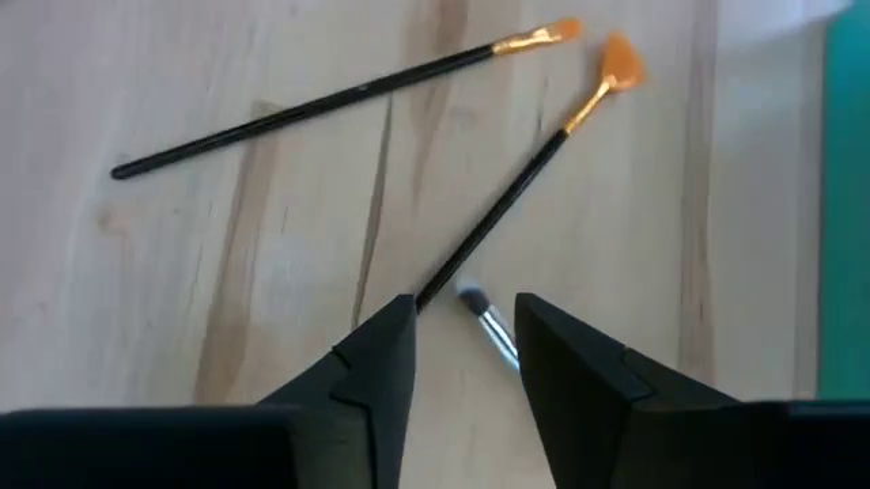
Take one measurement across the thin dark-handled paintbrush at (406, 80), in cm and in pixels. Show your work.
Physical size ≈ 17.3 cm
Edge pixels: (111, 175), (580, 25)
Size in the image = √((580 − 111)² + (175 − 25)²) = 492 px
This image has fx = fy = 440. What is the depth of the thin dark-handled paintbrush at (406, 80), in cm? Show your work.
Depth = focal length × physical size / size in the image = 440 × 17.3 / 492 = 15.5 cm
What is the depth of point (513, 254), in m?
0.158
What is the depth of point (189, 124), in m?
0.140
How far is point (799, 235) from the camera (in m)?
0.185
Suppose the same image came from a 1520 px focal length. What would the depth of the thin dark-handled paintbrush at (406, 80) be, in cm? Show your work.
Depth = focal length × physical size / size in the image = 1520 × 17.3 / 492 = 53.4 cm
